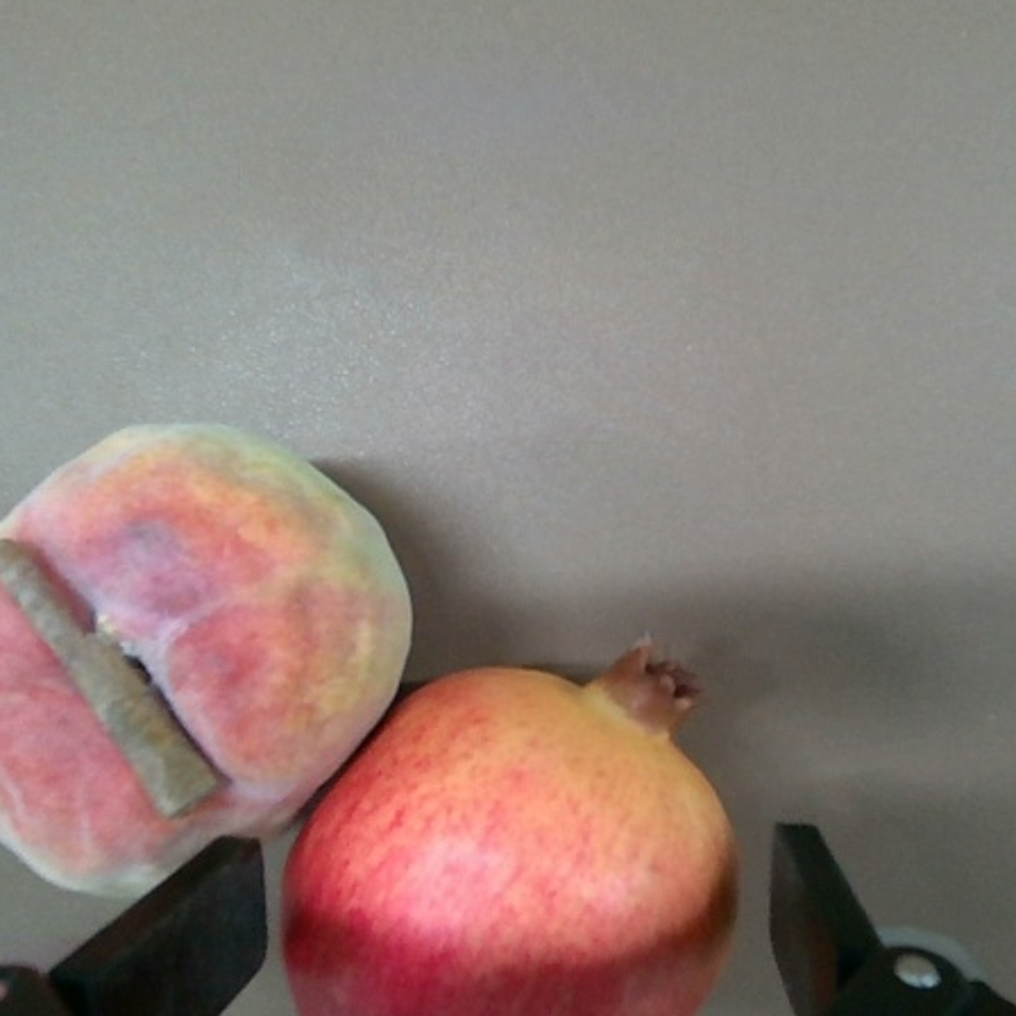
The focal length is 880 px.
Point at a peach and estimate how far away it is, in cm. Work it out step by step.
Location: (196, 552)
Endpoints: (16, 509), (306, 799)
Size in the image = √((306 - 16)² + (799 - 509)²) = 410 px
Real size ≈ 6.0 cm
Depth = focal length × real size / size in the image = 880 × 6.0 / 410 = 12.9 cm
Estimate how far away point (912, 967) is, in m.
0.104
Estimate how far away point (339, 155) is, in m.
0.190
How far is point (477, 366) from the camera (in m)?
0.190
